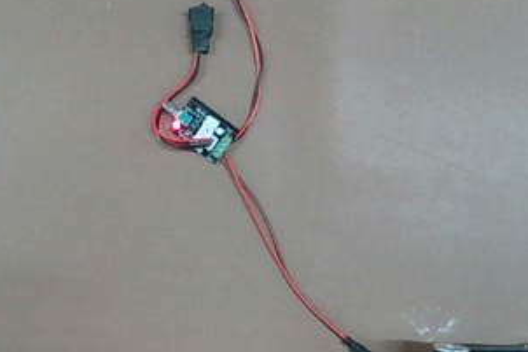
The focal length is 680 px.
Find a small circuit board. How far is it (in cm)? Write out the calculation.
Position in the image: (200, 123)
Edge pixels: (179, 110), (227, 148)
Size in the image = √((227 - 179)² + (148 - 110)²) = 61 px
Physical size ≈ 5.1 cm
Distance from the camera = focal length · physical size / size in the image = 680 · 5.1 / 61 = 56.9 cm
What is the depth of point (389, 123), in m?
0.576
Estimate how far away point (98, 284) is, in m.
0.589
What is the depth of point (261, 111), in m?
0.575
